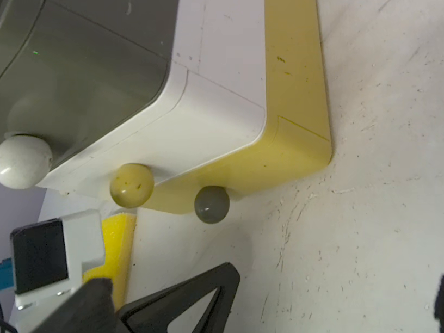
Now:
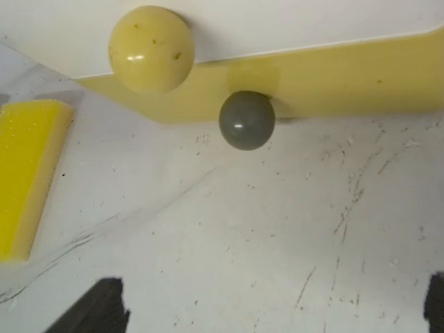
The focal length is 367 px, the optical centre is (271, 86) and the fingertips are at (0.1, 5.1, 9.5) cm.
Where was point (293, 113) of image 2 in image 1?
[239, 193]
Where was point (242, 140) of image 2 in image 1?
[210, 217]
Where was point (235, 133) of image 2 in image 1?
[204, 214]
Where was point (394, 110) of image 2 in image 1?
[297, 176]
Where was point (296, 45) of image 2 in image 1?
[203, 162]
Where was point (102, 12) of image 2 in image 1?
[107, 171]
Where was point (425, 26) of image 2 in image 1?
[250, 140]
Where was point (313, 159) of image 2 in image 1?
[263, 219]
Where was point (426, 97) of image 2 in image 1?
[302, 166]
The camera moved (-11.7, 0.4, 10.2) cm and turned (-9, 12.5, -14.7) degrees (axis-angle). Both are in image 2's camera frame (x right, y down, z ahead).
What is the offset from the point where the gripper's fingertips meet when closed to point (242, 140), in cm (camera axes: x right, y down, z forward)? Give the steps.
Match in image 1: (210, 217)
Lens distortion: small
Corrected for the turn = (210, 217) rotated by (9, -12.5, 14.7) degrees = (102, 132)
Shift in x = 102 − 242 = -140 px
Pixels from centre = 102 − 271 = -169 px
Depth = (focal length × move right − pixels from centre × move ahead) / shift = (367 × (-11.7) − (-169) × 10.2) / (-140) = (-4293.9 − (-1723.8)) / (-140) = -2570.1 / (-140) = 18.4 cm
Right of the camera ≈ -1.4 cm
Down from the camera ≈ 2.5 cm
Offset = (right, down, depth) − fingertips = (-1.4, 2.5, 18.4) − (0.1, 5.1, 9.5) = (-1.5, -2.6, 8.9) cm
Would the fingertips close on that exact spot? no
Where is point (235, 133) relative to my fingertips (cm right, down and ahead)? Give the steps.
Match in image 1: (204, 214)
Lens distortion: small
Corrected for the turn = (204, 214) rotated by (9, -12.5, 14.7) degrees = (97, 128)
Shift in x = 97 − 235 = -138 px
Pixels from centre = 97 − 271 = -174 px
Depth = (focal length × move right − pixels from centre × move ahead) / shift = (367 × (-11.7) − (-174) × 10.2) / (-138) = (-4293.9 − (-1774.8)) / (-138) = -2519.1 / (-138) = 18.3 cm
Right of the camera = (x − centre x) × depth / focal length = (235 − 271) × 18.3 / 367 = -1.8 cm
Down from the camera = (y − centre y) × depth / focal length = (133 − 86) × 18.3 / 367 = 2.3 cm
Offset = (right, down, depth) − fingertips = (-1.8, 2.3, 18.3) − (0.1, 5.1, 9.5) = (-1.9, -2.8, 8.8) cm
Would the fingertips close on that exact spot? no
